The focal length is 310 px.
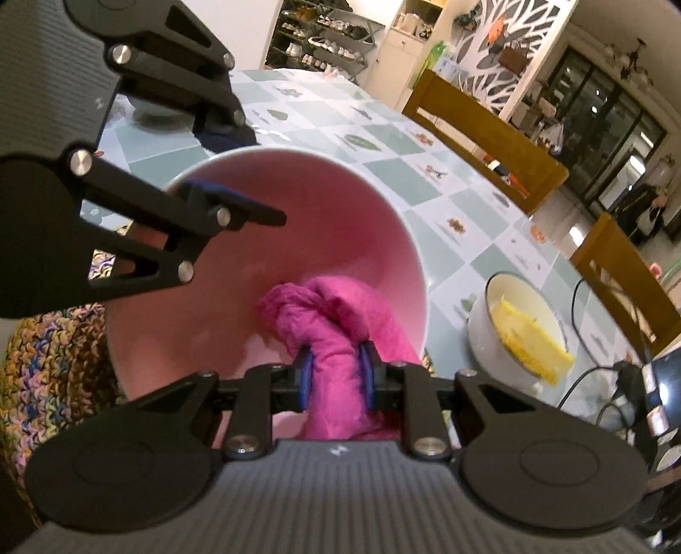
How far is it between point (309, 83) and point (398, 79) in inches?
83.28

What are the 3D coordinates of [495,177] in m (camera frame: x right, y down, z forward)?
(0.356, -0.220, 0.616)

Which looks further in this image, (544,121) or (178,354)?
(544,121)

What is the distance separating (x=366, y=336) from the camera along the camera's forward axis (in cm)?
13.8

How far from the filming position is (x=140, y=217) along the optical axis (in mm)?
91

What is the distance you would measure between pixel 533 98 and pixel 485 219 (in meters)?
3.98

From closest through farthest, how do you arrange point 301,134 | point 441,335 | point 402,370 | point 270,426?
point 270,426
point 402,370
point 441,335
point 301,134

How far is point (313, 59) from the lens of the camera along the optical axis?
8.305ft

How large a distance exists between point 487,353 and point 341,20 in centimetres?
313.1

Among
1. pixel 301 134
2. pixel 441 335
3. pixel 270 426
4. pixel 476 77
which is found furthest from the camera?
pixel 476 77

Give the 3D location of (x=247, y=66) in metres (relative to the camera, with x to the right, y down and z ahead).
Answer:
(-0.515, -1.227, 1.508)

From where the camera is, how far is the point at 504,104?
2.01m

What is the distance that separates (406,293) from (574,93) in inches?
200.18

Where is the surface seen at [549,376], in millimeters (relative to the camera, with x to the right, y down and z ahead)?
(166, 77, 196)

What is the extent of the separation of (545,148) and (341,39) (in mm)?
2415

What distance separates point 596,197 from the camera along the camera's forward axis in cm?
333.7

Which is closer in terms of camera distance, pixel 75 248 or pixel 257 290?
pixel 75 248

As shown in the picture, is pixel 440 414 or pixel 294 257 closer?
pixel 440 414

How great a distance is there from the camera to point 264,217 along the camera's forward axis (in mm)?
148

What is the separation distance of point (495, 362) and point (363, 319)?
167 mm

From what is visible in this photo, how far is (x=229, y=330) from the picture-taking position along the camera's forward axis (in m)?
0.18

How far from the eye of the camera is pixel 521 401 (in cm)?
6.8

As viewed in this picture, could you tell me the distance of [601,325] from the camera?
1.386 feet
